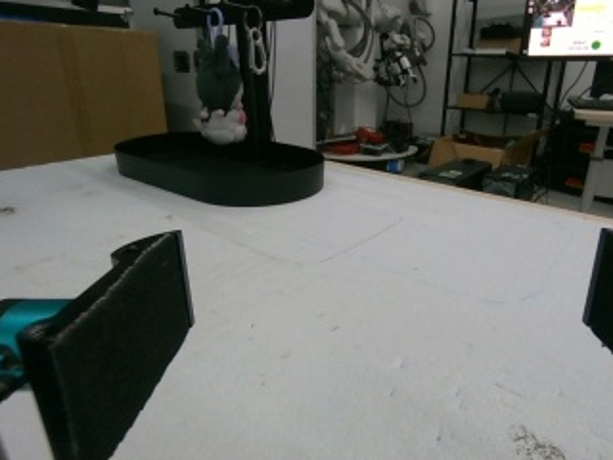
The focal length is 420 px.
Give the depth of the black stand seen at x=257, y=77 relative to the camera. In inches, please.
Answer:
That's 20.8 in.
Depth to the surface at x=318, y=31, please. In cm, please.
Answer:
The camera is 257.9 cm from the surface at x=318, y=31.
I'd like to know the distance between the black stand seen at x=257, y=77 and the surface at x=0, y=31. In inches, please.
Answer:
Roughly 53.4 in.
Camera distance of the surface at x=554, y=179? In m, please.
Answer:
2.499 m from the camera.
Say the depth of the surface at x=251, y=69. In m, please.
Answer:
I'd say 0.514 m.
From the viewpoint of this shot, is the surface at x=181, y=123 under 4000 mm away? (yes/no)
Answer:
yes
